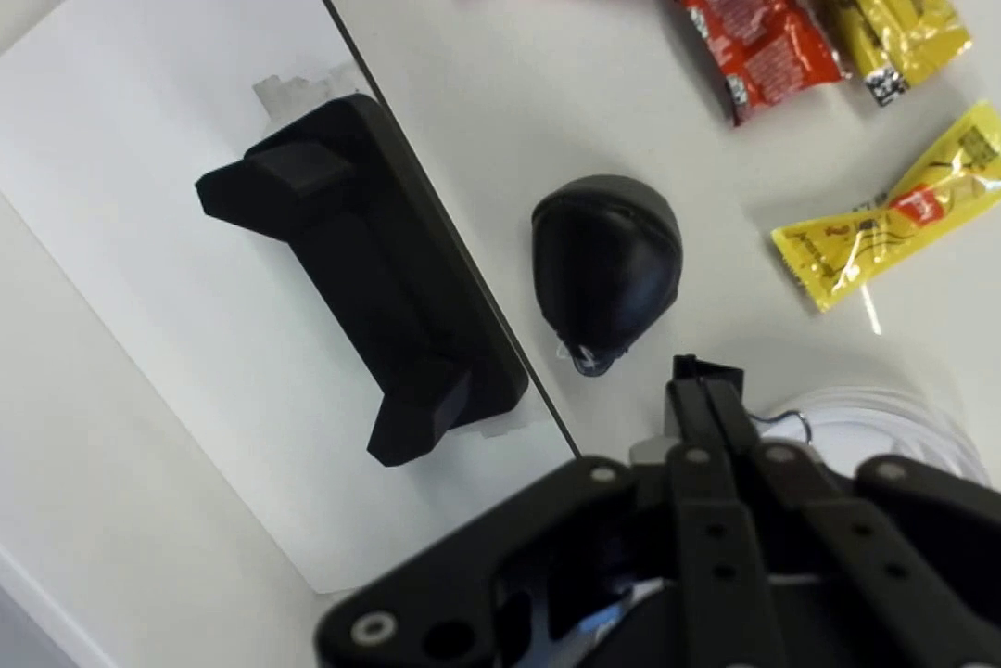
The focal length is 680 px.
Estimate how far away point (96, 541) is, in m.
0.306
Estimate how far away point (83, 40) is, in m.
0.268
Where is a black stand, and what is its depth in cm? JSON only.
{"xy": [383, 278], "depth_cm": 26.6}
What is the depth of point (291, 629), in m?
0.376
